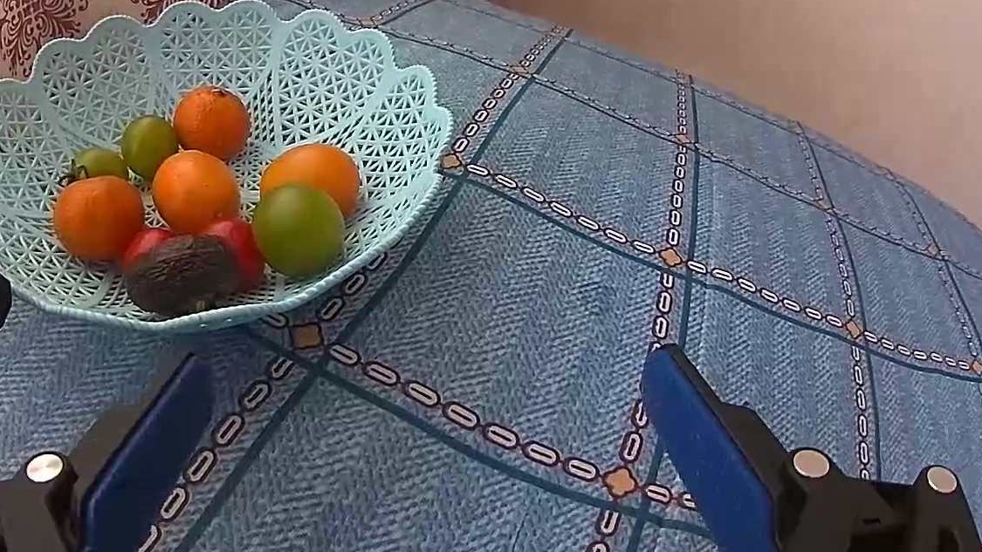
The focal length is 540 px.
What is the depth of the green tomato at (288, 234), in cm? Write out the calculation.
Actual size ≈ 3.3 cm
Endpoints: (259, 249), (339, 209)
Size in the image = √((339 − 259)² + (249 − 209)²) = 89 px
Distance from the camera = focal length × actual size / size in the image = 540 × 3.3 / 89 = 20.0 cm
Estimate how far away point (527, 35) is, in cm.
45.7
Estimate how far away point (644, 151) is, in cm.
33.1
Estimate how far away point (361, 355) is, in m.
0.192
